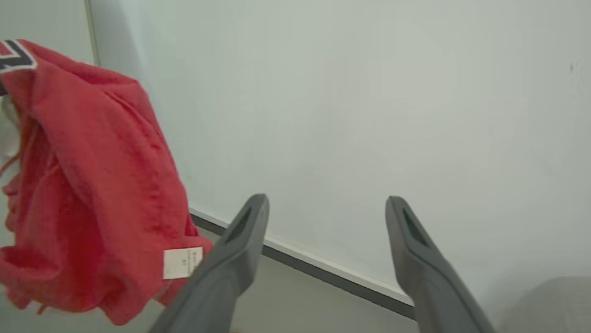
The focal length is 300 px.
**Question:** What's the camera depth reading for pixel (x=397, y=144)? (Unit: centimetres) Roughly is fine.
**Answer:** Roughly 58 cm.

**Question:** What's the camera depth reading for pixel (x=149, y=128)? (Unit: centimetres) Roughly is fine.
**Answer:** Roughly 25 cm.

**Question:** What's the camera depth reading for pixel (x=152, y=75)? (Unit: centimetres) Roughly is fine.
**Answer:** Roughly 94 cm.

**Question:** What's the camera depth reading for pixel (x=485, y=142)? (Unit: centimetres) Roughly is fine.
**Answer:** Roughly 49 cm.

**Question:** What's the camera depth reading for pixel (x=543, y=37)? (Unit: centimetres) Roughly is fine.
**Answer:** Roughly 40 cm.

